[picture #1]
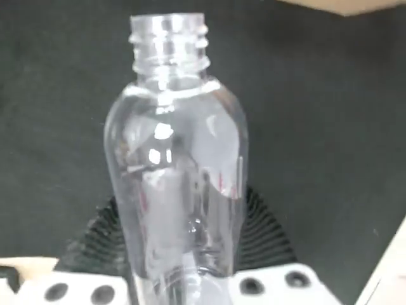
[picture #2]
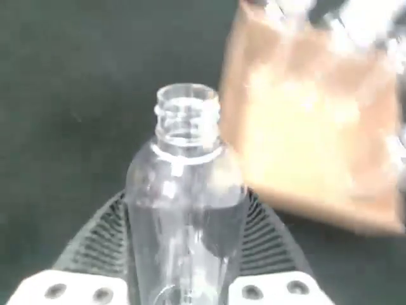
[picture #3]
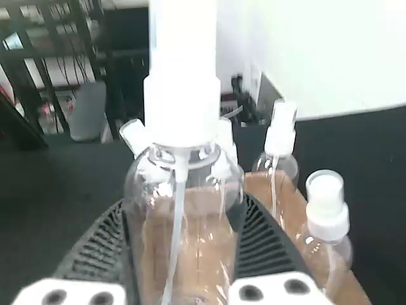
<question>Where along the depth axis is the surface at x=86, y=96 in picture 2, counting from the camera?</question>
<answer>10.1 in</answer>
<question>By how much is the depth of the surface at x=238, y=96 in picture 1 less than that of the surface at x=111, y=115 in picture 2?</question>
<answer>3.3 in</answer>
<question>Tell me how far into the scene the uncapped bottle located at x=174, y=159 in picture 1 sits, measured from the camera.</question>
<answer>3.7 in</answer>
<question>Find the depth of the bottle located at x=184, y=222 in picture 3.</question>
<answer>4.1 in</answer>
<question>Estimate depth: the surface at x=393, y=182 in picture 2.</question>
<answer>9.7 in</answer>
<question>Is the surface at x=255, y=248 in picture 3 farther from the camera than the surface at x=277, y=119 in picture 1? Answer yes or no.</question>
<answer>no</answer>
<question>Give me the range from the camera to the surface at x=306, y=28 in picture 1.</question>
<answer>6.5 in</answer>
